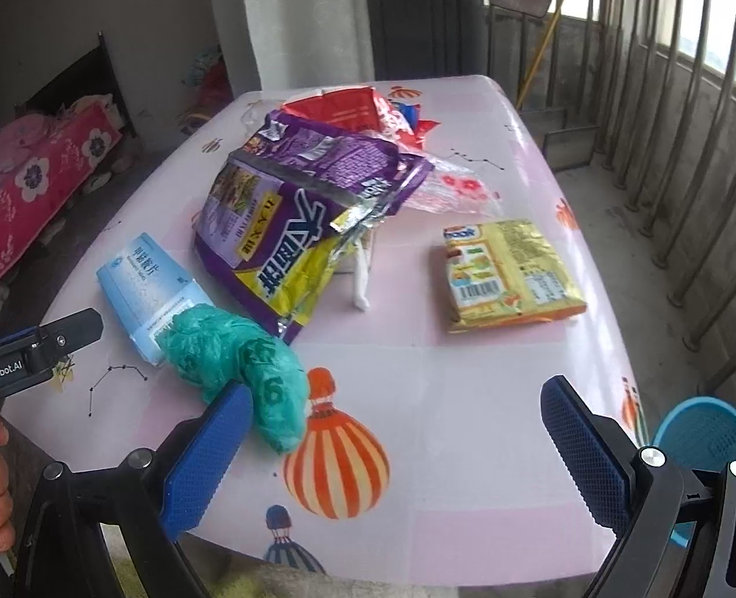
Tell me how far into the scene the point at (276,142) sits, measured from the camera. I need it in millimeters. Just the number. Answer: 309
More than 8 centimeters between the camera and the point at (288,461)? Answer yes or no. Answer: Yes
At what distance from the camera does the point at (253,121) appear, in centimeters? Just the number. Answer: 43.8
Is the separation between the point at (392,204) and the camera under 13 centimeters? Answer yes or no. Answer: No
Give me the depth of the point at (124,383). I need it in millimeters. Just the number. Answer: 234
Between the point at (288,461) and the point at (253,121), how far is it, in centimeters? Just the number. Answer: 43.8
